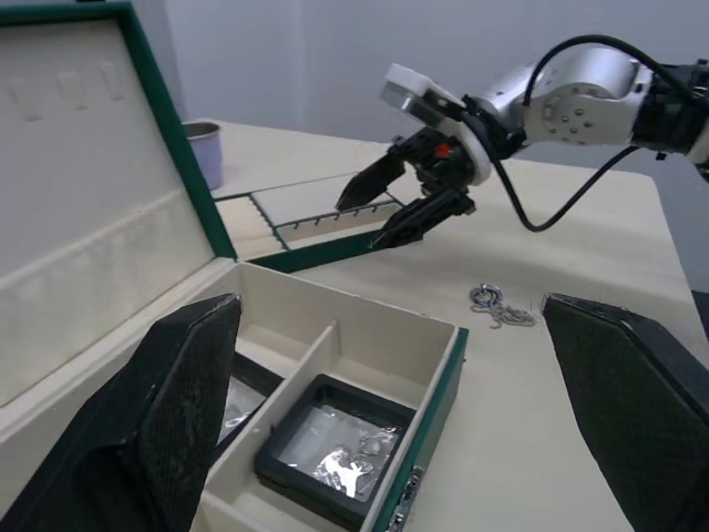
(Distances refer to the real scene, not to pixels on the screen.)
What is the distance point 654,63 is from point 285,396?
31.6 centimetres

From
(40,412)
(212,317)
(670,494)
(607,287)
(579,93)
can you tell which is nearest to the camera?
(670,494)

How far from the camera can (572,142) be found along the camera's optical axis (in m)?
0.327

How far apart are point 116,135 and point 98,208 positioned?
0.160 feet

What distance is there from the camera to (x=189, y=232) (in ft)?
1.011

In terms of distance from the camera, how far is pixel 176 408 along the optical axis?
66 millimetres

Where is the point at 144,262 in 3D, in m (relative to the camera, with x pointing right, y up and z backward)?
(-0.137, 0.003, -0.283)

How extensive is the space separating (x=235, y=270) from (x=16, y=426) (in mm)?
148

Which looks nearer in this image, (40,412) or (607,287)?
(40,412)

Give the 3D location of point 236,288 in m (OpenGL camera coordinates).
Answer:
(-0.085, -0.016, -0.314)

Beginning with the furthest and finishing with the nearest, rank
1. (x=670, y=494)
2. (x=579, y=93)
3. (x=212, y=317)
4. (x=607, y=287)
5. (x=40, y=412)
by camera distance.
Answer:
(x=607, y=287) → (x=579, y=93) → (x=40, y=412) → (x=212, y=317) → (x=670, y=494)

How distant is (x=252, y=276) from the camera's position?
308 mm

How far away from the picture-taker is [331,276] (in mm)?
407

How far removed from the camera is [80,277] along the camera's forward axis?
0.251 meters

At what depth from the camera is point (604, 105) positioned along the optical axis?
0.972 ft

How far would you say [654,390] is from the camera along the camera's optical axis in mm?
65

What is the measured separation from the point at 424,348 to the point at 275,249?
0.222m

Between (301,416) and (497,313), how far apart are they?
191mm

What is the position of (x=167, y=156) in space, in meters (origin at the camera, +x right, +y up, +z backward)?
(-0.128, 0.075, -0.296)

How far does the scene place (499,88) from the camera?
1.126 ft

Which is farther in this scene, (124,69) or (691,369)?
(124,69)

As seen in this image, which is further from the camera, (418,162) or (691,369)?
(418,162)

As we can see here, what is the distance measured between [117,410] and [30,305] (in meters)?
0.221
